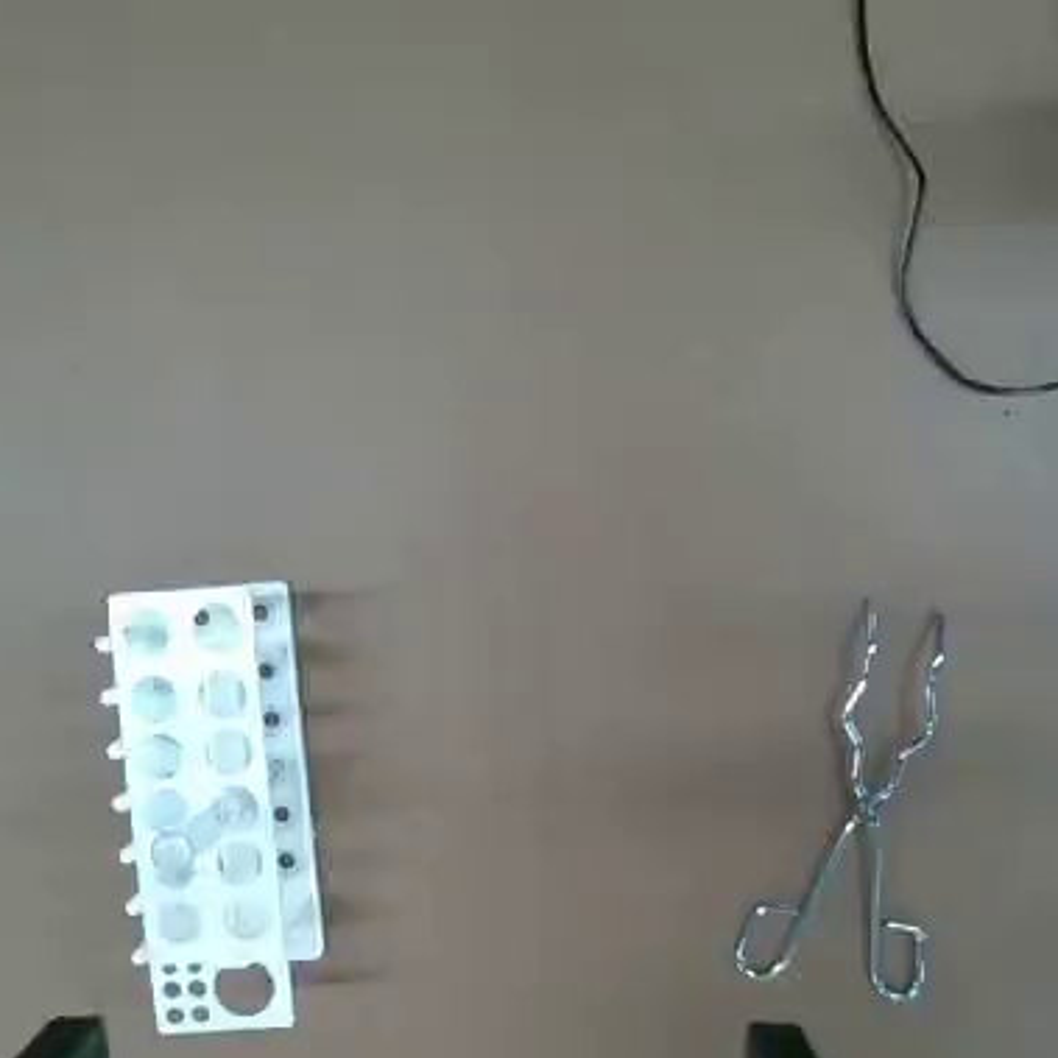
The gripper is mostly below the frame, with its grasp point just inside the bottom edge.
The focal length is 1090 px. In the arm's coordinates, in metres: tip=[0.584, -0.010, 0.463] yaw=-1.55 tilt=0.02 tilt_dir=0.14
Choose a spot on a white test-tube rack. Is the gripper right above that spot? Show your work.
White test-tube rack: pixel (213, 810)
Going straight down, the gripper lands at: (494, 688)
Error right in the picture ~ -0.136 m
Error up in the picture ~ -0.049 m
Picture right, in the arm's axes = (cos(yaw), sin(yaw)) = (cos(-1.55), sin(-1.55)) = (0.021, -1.000)
Picture up, in the arm's axes = (-sin(yaw), cos(yaw)) = (1.000, 0.021)
Move = error right * picture right + error up * picture up = -0.136 * (0.021, -1.000) + (-0.049) * (1.000, 0.021) = (-0.052, 0.135) m
New position = tip + move = (0.584, -0.010) + (-0.052, 0.135) = (0.532, 0.125) m
Length of the move = sqrt((-0.052)**2 + 0.135**2) = 0.145 m
Lined up (within 0.02 m)? 0.145 >= 0.02, so no
